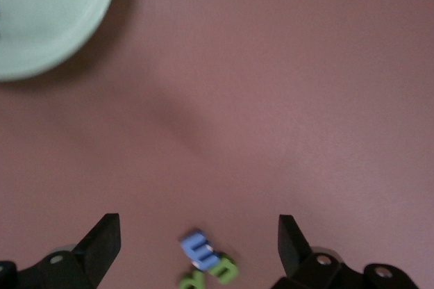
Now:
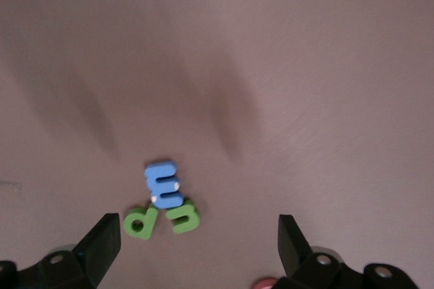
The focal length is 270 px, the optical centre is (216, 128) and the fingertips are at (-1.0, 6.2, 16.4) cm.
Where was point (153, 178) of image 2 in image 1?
[189, 248]
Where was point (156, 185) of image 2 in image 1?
[194, 253]
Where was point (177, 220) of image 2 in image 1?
[220, 274]
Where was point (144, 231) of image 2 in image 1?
out of view
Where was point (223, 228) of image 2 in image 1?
[258, 267]
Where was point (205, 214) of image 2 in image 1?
[240, 261]
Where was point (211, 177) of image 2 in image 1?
[233, 231]
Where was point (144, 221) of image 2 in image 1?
[194, 284]
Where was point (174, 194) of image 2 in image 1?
[211, 255]
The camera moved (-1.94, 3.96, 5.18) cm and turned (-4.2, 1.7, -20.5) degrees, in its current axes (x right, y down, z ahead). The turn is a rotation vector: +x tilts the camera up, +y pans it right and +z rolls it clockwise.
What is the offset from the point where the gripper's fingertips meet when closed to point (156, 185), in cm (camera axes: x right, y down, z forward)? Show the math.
In image 1: (194, 253)
Lens distortion: small
With the camera's turn undone = (194, 253) rotated by (4.2, -1.7, 20.5) degrees = (149, 214)
Parallax in y = 214 − 185 = 29 px
Pixels from centre = 214 − 128 = 86 px
Depth = (focal length × move down − pixels from centre × move ahead) ÷ parallax = (270 × 3.96 − 86 × 5.18) ÷ 29 = (1069.2 − 445.48) ÷ 29 = 623.72 ÷ 29 = 21.5 cm
Right of the camera = (x − centre x) × depth ÷ focal length = (156 − 216) × 21.5 ÷ 270 = -4.8 cm
Down from the camera = (y − centre y) × depth ÷ focal length = (185 − 128) × 21.5 ÷ 270 = 4.5 cm
From the fingertips = (right, down, depth) − fingertips = (-4.8, 4.5, 21.5) − (-1.0, 6.2, 16.4) = (-3.8, -1.7, 5.1) cm
Between the fingers? no
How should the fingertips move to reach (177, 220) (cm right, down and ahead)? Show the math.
In image 1: (220, 274)
Lens distortion: small, but the shift is too small to rely on once the turn is undone
Depth ≈ 22.6 cm
Right of the camera = (x − centre x) × depth ÷ focal length = (177 − 216) × 22.6 ÷ 270 = -3.3 cm
Down from the camera = (y − centre y) × depth ÷ focal length = (220 − 128) × 22.6 ÷ 270 = 7.7 cm
From the fingertips = (right, down, depth) − fingertips = (-3.3, 7.7, 22.6) − (-1.0, 6.2, 16.4) = (-2.3, 1.5, 6.2) cm
Between the fingers? no
